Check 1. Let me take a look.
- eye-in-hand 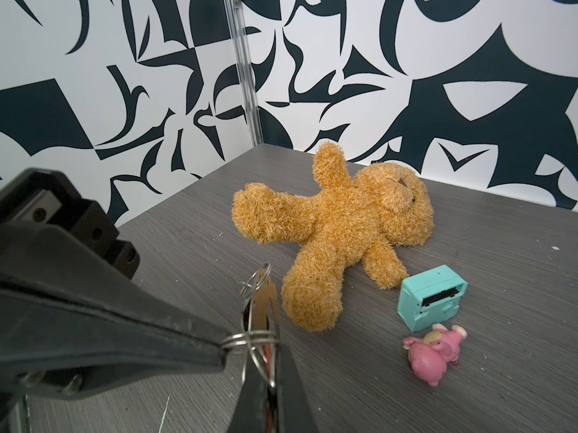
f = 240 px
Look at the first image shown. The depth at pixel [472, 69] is forty-six centimetres.
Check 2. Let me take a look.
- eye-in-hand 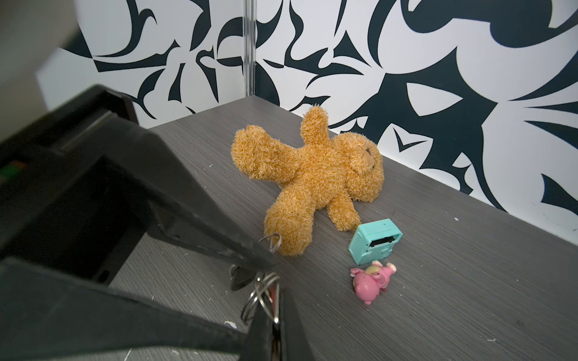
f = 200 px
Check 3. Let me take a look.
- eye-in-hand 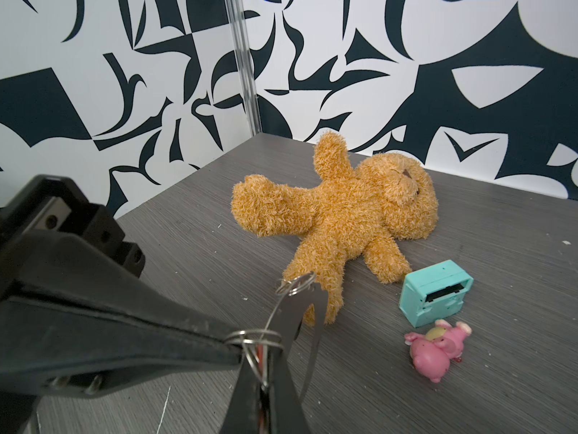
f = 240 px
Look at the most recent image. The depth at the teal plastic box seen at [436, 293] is twenty-nine centimetres.
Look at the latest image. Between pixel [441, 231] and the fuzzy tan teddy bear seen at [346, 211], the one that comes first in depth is the fuzzy tan teddy bear seen at [346, 211].
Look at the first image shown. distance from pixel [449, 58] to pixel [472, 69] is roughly four centimetres
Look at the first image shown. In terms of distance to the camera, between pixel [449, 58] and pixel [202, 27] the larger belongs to pixel [202, 27].
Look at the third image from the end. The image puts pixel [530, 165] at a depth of forty-seven centimetres.
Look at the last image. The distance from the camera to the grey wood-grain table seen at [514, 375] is twenty-six centimetres.
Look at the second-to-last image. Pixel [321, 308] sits twenty-seven centimetres from the camera.
